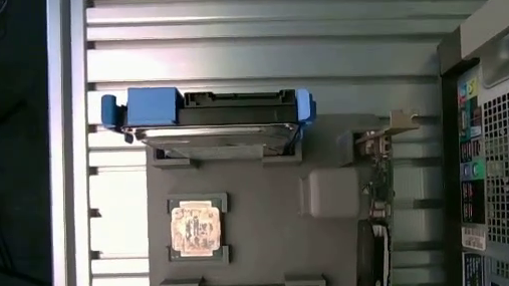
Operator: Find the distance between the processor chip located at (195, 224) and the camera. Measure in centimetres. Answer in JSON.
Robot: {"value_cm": 34.9}
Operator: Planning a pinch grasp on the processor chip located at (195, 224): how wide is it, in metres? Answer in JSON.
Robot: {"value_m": 0.043}
